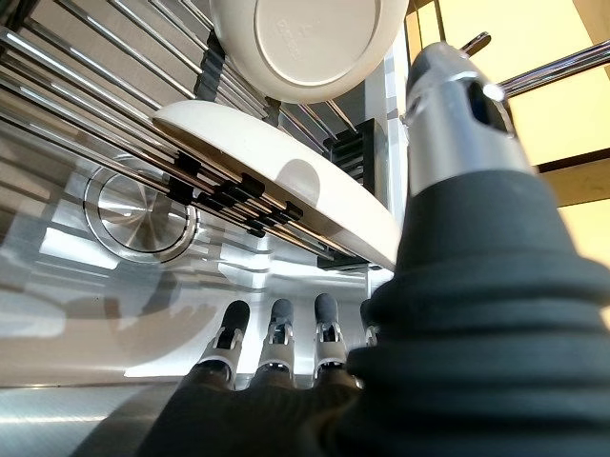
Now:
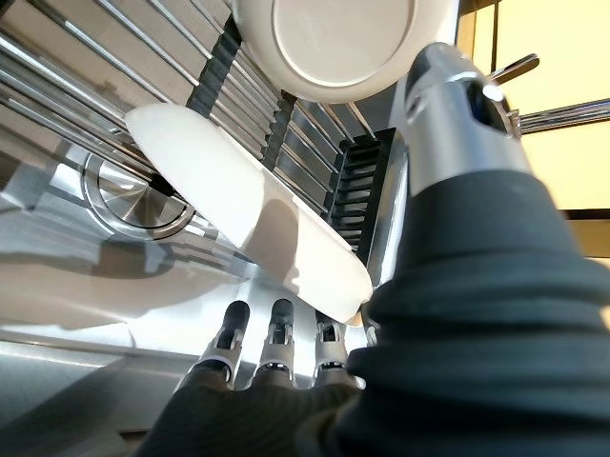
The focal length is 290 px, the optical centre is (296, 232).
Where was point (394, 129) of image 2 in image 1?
[372, 121]
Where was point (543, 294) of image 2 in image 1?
on the gripper
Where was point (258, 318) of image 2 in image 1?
hidden
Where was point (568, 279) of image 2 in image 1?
on the gripper
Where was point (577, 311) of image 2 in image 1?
on the gripper
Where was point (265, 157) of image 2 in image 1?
hidden
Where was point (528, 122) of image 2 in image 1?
hidden
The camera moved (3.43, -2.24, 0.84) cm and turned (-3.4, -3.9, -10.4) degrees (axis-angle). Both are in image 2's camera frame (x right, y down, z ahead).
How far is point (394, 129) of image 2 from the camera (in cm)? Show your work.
Match in image 1: (372, 121)
Lens distortion: small
With the camera's turn undone = (372, 121) rotated by (3.4, 3.9, 10.4) degrees = (417, 116)
Disparity in x = 417 - 394 = 23 px
Pixels from centre = 417 - 296 = 121 px
Depth = (focal length × move right - pixels from centre × move ahead) / disparity = (290 × 3.43 - 121 × 0.84) / 23 = (994.7 - 101.64) / 23 = 893.06 / 23 = 38.8 cm
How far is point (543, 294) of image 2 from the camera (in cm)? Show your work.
Match in image 1: it moves with the camera, so can't triangulate
Depth ≈ 3.8 cm
